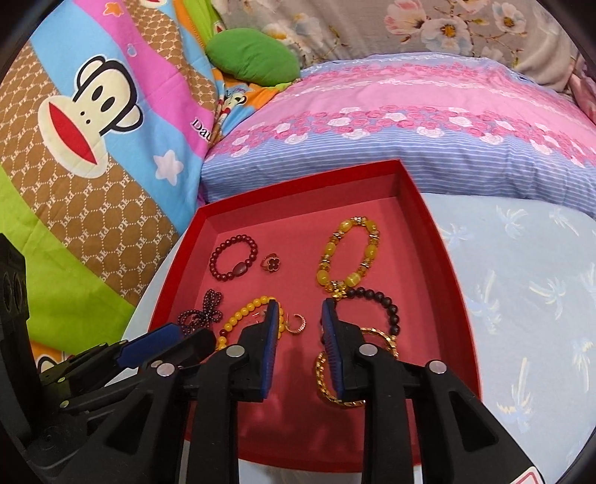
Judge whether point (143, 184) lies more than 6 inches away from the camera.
yes
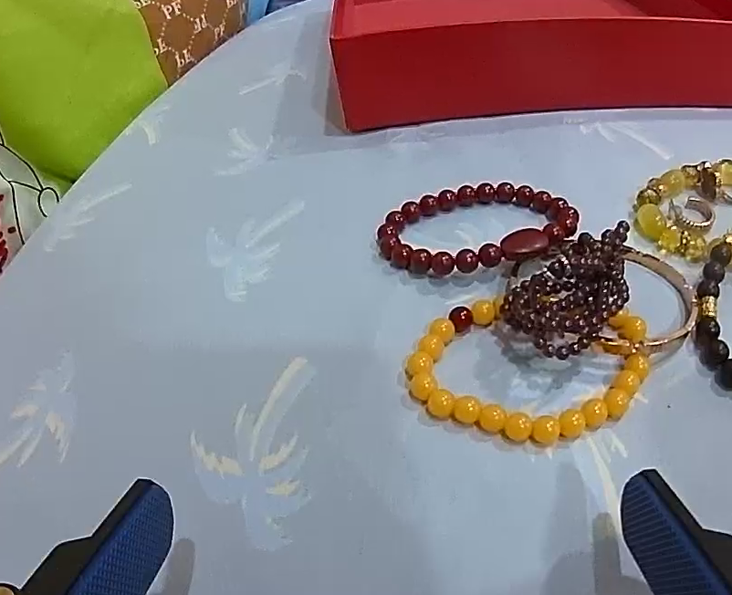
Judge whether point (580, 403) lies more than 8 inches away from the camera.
no
